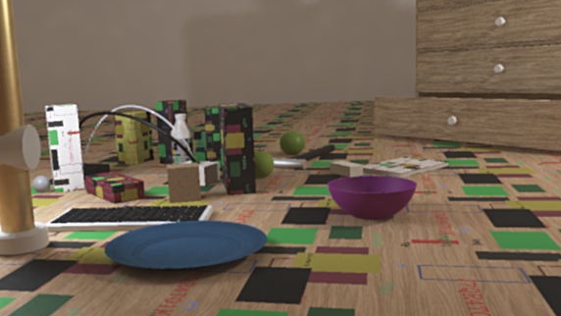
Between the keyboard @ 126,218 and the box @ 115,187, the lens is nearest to the keyboard.
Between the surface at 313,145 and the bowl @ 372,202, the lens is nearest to the bowl @ 372,202.
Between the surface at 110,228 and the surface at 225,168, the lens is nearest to the surface at 110,228.
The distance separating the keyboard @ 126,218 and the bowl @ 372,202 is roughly 17.8 inches.
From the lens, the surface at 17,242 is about 36.6 inches away.
